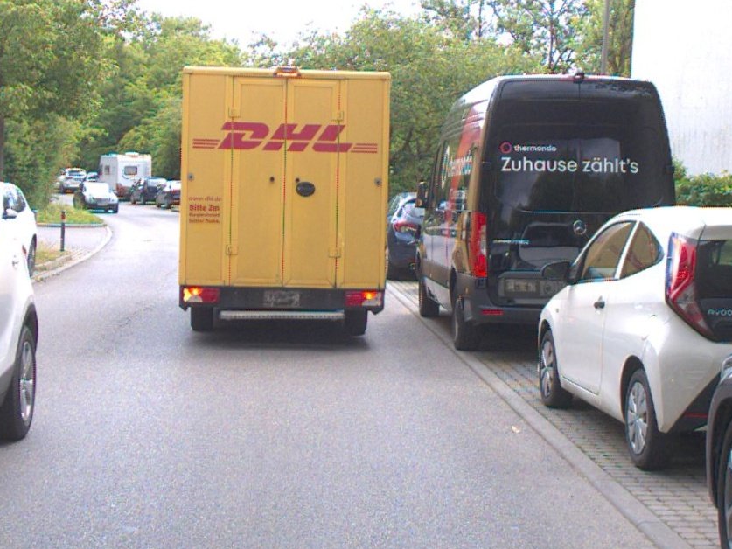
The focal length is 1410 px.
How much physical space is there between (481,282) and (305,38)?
25.3 m

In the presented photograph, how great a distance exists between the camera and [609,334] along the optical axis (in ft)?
29.3

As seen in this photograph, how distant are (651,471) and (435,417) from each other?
2.22 metres

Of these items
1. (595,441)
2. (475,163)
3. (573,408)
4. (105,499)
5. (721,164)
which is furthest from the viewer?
(721,164)

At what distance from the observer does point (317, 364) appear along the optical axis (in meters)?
12.9

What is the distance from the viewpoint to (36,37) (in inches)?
976

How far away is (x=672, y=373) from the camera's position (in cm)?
782

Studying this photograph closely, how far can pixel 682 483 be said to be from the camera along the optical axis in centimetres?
784

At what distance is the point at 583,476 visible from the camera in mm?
8052

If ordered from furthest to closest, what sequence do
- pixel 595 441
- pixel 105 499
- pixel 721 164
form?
pixel 721 164, pixel 595 441, pixel 105 499

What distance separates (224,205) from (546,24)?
49.6m

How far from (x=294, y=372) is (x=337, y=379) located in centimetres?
53

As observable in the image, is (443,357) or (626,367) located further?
(443,357)

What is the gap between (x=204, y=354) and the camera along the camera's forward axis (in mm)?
13509

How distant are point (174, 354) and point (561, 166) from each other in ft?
13.1

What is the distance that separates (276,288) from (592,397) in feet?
16.5

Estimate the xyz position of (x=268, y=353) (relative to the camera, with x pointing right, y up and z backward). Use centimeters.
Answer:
(-94, -72, -1368)

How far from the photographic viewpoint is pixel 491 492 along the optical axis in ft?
24.8

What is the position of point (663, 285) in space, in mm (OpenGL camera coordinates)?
(1704, -59, -8168)

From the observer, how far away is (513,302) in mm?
12925

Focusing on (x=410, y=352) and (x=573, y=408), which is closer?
(x=573, y=408)

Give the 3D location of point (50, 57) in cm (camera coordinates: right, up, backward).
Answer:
(-561, 367, -2479)

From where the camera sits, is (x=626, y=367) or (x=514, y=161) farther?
(x=514, y=161)
